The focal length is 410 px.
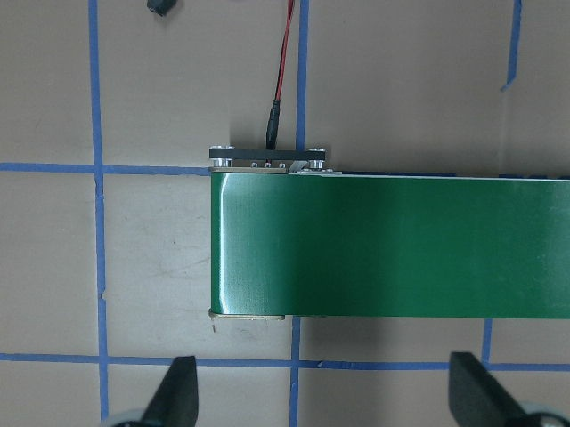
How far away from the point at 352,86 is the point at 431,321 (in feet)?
0.998

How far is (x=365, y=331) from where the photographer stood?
51.8 centimetres

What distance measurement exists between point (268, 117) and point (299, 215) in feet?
0.444

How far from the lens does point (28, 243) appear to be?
501 mm

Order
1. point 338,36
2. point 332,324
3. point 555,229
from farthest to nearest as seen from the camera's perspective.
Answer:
point 332,324, point 338,36, point 555,229

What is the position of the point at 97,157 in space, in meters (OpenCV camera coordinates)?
(-0.225, -0.069, 0.489)

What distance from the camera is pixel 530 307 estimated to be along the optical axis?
0.435 metres

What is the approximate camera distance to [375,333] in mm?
518

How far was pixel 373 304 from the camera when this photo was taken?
1.423ft

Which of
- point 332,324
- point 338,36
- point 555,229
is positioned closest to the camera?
point 555,229

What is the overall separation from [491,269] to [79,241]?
0.471 metres

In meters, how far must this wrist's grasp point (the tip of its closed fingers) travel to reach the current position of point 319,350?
0.379

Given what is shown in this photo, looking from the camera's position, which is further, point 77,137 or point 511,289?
point 77,137

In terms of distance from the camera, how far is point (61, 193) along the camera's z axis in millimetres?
494

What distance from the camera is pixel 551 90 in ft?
1.591

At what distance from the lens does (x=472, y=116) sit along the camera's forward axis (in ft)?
1.601

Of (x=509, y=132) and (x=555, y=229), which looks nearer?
(x=555, y=229)

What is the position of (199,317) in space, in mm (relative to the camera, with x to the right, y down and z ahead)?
(-109, 127, 514)

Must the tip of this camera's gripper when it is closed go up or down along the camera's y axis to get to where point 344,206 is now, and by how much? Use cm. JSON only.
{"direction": "up", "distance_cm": 6.6}

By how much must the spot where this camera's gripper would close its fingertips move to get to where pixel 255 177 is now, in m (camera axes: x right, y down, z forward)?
(-0.045, -0.096, 0.258)

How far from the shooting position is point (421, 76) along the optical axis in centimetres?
48.2

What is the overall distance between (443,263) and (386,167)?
0.436 feet

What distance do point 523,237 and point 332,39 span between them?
300 millimetres

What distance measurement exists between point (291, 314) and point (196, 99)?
0.269m

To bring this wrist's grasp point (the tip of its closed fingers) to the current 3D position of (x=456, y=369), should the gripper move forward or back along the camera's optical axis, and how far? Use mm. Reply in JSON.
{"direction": "back", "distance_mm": 23}

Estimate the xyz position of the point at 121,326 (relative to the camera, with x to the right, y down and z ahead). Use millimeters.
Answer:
(-207, 139, 515)
